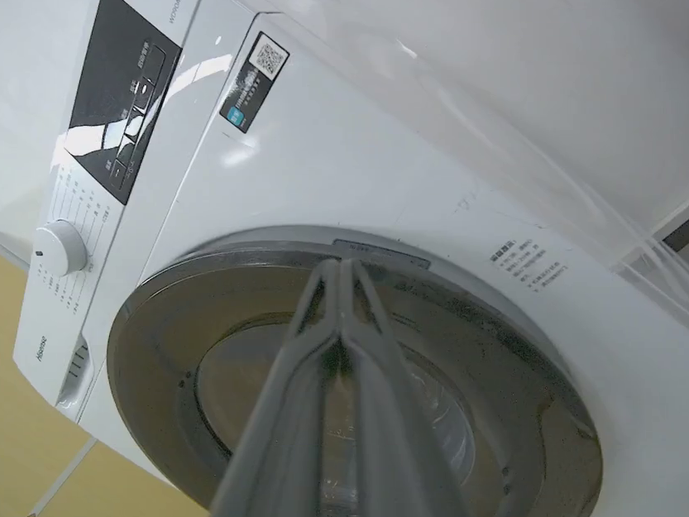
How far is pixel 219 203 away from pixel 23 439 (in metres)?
1.05

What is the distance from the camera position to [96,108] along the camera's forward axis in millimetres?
327

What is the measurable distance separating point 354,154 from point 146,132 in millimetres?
174

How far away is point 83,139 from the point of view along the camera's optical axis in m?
0.35

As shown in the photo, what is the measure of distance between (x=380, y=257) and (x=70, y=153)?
0.30m

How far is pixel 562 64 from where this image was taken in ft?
2.17

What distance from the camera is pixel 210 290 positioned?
0.34 m

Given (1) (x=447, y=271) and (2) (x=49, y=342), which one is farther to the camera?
(2) (x=49, y=342)

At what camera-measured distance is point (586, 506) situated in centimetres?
35.7

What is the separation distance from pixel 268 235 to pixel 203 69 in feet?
0.42

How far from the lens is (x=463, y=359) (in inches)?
12.36

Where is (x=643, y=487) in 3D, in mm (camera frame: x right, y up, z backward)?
(286, -219, -391)

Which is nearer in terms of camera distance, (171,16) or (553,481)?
(171,16)

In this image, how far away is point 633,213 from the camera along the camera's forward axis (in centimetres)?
75.3

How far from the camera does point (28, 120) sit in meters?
1.00

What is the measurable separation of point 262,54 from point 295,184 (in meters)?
0.09

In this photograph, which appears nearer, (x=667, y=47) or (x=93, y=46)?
(x=93, y=46)

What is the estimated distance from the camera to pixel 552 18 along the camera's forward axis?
63.4 cm

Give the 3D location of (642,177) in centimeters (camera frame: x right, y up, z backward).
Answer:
(52.7, 14.4, -72.3)

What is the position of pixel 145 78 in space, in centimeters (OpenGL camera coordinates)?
(-15.1, 13.7, -30.1)

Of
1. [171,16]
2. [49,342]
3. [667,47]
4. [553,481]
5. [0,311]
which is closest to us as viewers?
[171,16]

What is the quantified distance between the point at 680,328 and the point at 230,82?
0.37m

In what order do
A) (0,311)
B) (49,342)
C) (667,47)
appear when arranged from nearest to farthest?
1. (49,342)
2. (667,47)
3. (0,311)
